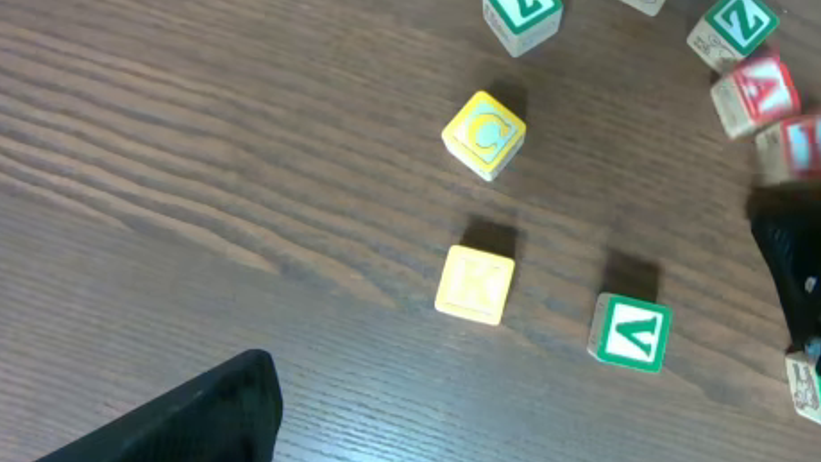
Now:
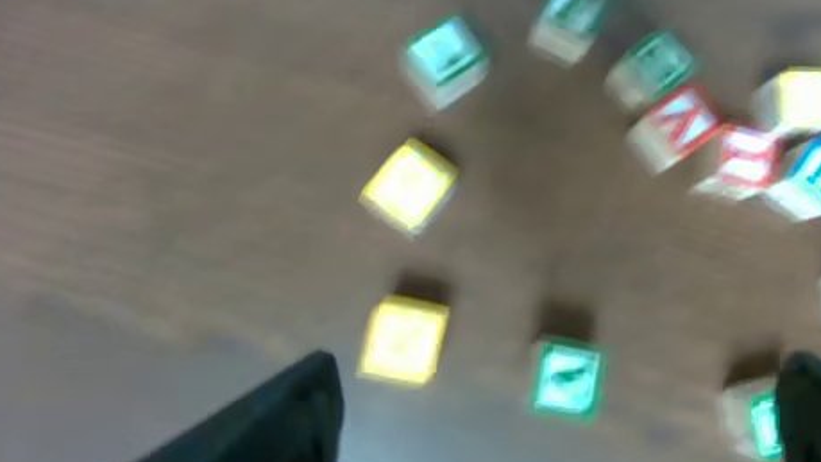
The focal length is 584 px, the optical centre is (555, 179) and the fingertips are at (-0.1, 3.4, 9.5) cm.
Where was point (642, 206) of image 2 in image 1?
[713, 166]
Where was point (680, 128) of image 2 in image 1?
[761, 93]
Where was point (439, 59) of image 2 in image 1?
[516, 7]
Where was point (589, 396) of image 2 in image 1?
[654, 349]
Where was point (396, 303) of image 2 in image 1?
[466, 247]
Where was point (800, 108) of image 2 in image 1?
out of view
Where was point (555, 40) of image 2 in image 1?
out of view
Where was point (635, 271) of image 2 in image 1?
[703, 230]
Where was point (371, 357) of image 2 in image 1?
[444, 296]
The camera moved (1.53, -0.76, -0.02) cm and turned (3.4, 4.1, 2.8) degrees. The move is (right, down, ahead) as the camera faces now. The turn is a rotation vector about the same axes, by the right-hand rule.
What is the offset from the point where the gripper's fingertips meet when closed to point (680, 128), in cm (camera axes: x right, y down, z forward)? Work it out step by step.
Match in image 1: (761, 93)
Lens distortion: small
With the camera's turn undone = (761, 93) rotated by (-3.4, -4.1, -2.8) degrees = (710, 121)
Shift in x = 710 - 680 = 30 px
Pixels from centre = 710 - 555 = 155 px
Depth = (focal length * move right - pixels from centre * move ahead) / shift = (584 * 1.53 - 155 * (-0.02)) / 30 = (893.52 - (-3.1)) / 30 = 896.62 / 30 = 29.9 cm
Right of the camera = (x - centre x) * depth / focal length = (680 - 555) * 29.9 / 584 = 6.4 cm
Down from the camera = (y - centre y) * depth / focal length = (128 - 179) * 29.9 / 584 = -2.6 cm
Offset = (right, down, depth) - fingertips = (6.4, -2.6, 29.9) - (-0.1, 3.4, 9.5) = (6.5, -6.0, 20.4) cm
Would the fingertips close on that exact spot? no
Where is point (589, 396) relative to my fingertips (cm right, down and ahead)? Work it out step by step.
Match in image 1: (654, 349)
Lens distortion: small
With the camera's turn undone = (654, 349) rotated by (-3.4, -4.1, -2.8) degrees = (622, 381)
Shift in x = 622 - 589 = 33 px
Pixels from centre = 622 - 555 = 67 px
Depth = (focal length * move right - pixels from centre * move ahead) / shift = (584 * 1.53 - 67 * (-0.02)) / 33 = (893.52 - (-1.34)) / 33 = 894.86 / 33 = 27.1 cm
Right of the camera = (x - centre x) * depth / focal length = (589 - 555) * 27.1 / 584 = 1.6 cm
Down from the camera = (y - centre y) * depth / focal length = (396 - 179) * 27.1 / 584 = 10.1 cm
Offset = (right, down, depth) - fingertips = (1.6, 10.1, 27.1) - (-0.1, 3.4, 9.5) = (1.7, 6.7, 17.6) cm
Would the fingertips close on that exact spot? no
